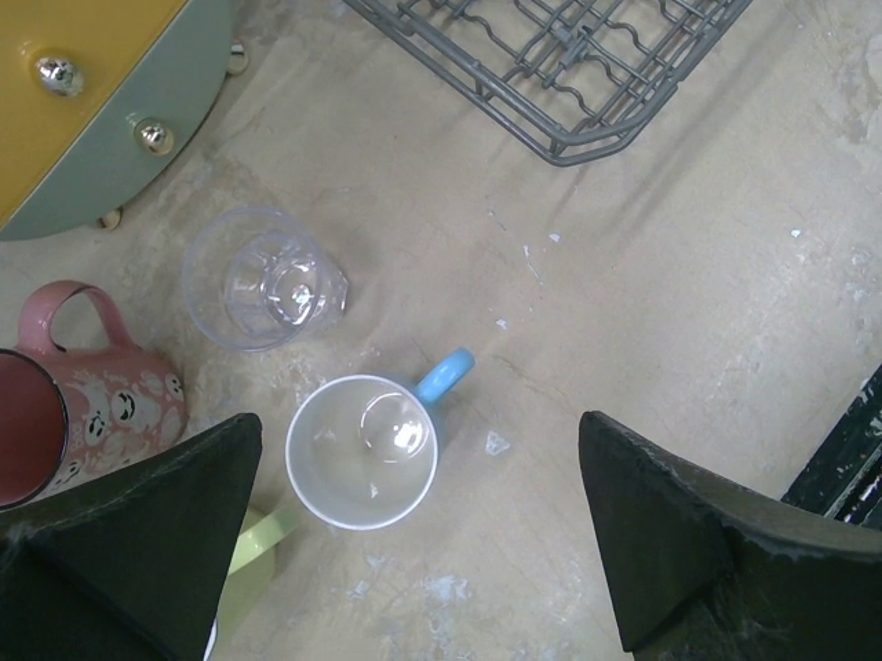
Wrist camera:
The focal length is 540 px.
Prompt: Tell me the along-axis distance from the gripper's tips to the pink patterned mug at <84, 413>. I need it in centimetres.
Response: 8.6 centimetres

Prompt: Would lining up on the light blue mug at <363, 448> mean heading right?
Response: No

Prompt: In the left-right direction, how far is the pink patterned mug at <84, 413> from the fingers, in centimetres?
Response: 19.3 centimetres to the left

